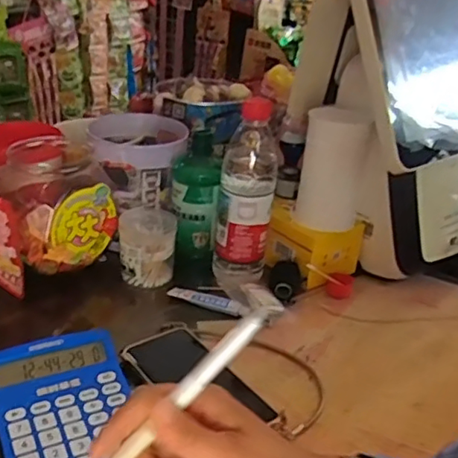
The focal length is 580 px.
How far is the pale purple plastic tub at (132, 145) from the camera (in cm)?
78.6
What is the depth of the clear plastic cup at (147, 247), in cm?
73.6
